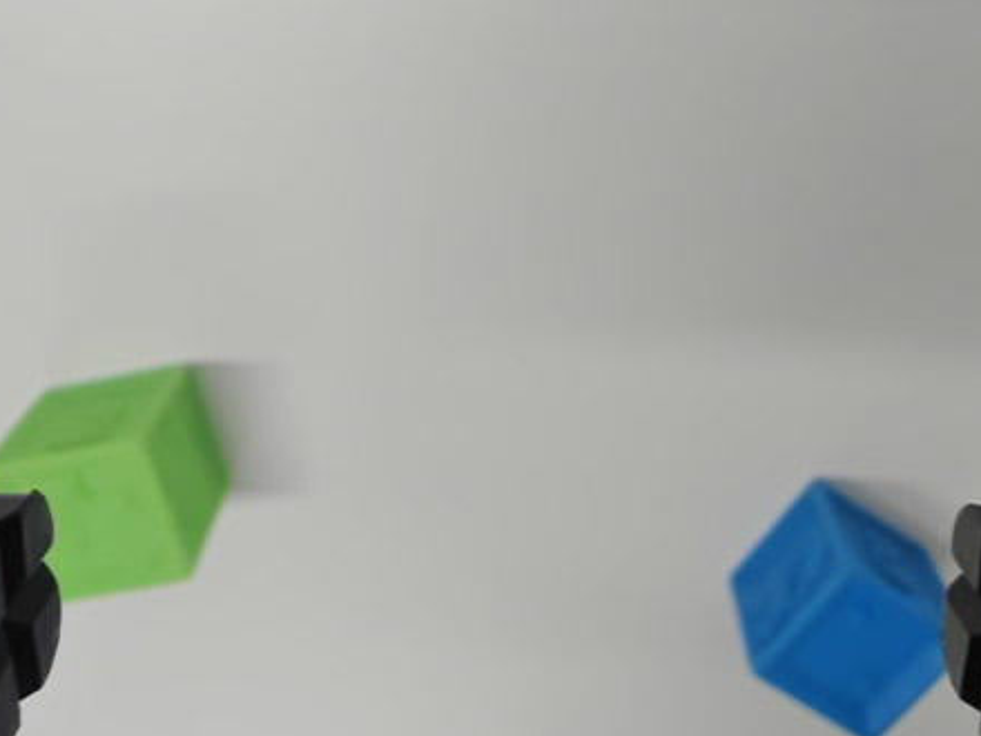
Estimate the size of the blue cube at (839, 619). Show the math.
Real size ~ 7.4 cm
Endpoints: (790, 694), (899, 531)
Size in the image = sqrt((899 - 790)**2 + (694 - 531)**2) = 196 px
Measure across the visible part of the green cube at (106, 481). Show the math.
Real size ~ 7.3 cm
Endpoints: (87, 384), (127, 588)
Size in the image = sqrt((127 - 87)**2 + (588 - 384)**2) = 208 px
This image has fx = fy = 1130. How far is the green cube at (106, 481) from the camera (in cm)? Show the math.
Depth = focal length * real size / size in the image = 1130 * 7.3 / 208 = 39.7 cm
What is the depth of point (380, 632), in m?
0.451
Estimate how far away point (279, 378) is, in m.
0.414
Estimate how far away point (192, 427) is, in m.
0.403
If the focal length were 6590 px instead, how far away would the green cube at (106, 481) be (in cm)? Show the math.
Depth = focal length * real size / size in the image = 6590 * 7.3 / 208 = 231.3 cm
